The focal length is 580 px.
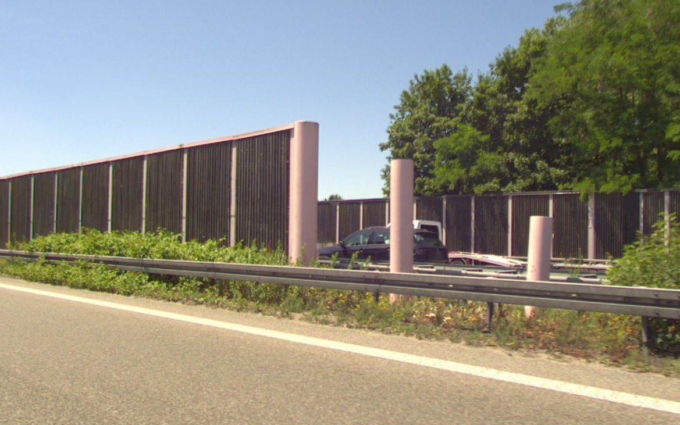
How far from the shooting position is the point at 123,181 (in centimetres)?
1699

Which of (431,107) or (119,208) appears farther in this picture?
(431,107)

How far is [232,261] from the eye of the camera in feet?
40.6

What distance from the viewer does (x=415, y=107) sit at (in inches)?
1394

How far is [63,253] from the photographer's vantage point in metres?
16.0

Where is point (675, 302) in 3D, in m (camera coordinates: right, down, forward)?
(3.47, 0.90, 5.91)

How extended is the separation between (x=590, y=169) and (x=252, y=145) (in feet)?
68.5

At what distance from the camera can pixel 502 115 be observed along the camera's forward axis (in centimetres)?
3083

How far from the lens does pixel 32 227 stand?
2143cm

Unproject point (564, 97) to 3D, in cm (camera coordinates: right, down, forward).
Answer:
(1251, -621, 3207)

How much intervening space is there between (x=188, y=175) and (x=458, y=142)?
1934 centimetres

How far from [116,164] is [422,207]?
62.5ft

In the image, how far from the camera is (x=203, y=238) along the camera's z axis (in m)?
14.2

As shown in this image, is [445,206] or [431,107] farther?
[431,107]

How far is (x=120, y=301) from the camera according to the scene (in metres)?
11.5

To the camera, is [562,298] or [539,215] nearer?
[562,298]

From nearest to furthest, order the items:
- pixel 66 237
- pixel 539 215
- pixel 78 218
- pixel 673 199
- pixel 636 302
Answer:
pixel 636 302, pixel 539 215, pixel 66 237, pixel 78 218, pixel 673 199

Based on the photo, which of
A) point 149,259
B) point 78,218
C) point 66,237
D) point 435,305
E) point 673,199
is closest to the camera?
point 435,305

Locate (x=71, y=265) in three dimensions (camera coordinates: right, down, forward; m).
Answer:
(-7.10, 1.36, 15.50)

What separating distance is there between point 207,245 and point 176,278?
1319mm

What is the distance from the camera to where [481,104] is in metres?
31.9

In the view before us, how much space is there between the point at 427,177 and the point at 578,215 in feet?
31.1

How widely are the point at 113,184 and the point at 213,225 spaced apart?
199 inches
